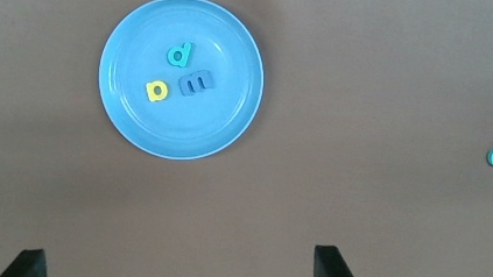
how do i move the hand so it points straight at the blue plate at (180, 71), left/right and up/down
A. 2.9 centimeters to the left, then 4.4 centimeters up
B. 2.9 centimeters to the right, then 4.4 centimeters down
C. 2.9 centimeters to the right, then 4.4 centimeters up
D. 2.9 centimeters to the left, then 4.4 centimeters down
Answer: A
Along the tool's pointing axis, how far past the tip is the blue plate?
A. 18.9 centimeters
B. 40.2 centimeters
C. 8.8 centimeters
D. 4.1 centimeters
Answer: B
